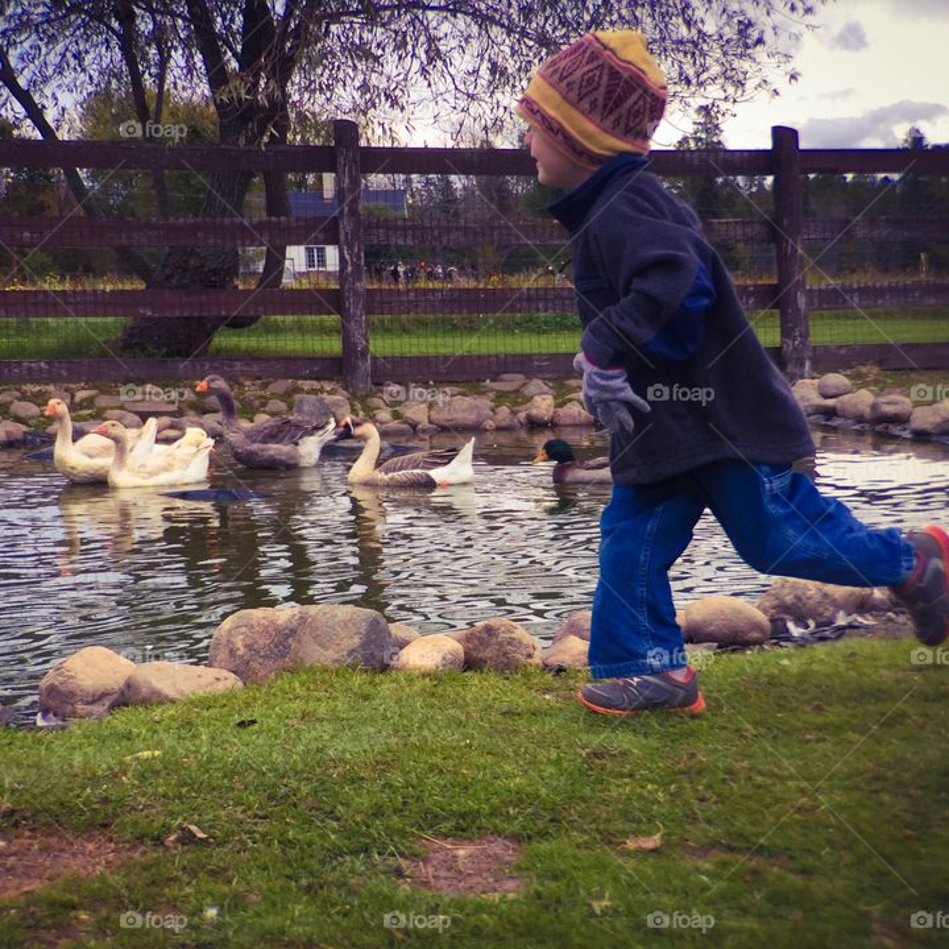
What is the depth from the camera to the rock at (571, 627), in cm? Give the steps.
Opposite edges: (555, 634), (590, 634)
Physical size across the view: about 13.4 cm
Size in the image = 590 - 555 = 35 px
Focal length: about 1210 px
Depth = focal length * physical size / size in the image = 1210 * 13.4 / 35 = 463.3 cm
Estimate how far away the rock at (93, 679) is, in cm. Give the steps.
Opposite edges: (38, 685), (126, 685)
Physical size across the view: about 29.3 cm
Size in the image = 126 - 38 = 88 px
Depth = focal length * physical size / size in the image = 1210 * 29.3 / 88 = 402.9 cm
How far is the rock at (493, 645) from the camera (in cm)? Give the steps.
Opposite edges: (460, 643), (539, 643)
Physical size across the view: about 28.4 cm
Size in the image = 539 - 460 = 79 px
Depth = focal length * physical size / size in the image = 1210 * 28.4 / 79 = 435.0 cm
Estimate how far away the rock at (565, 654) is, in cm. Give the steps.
Opposite edges: (542, 657), (587, 657)
Physical size across the view: about 16.3 cm
Size in the image = 587 - 542 = 45 px
Depth = focal length * physical size / size in the image = 1210 * 16.3 / 45 = 438.3 cm
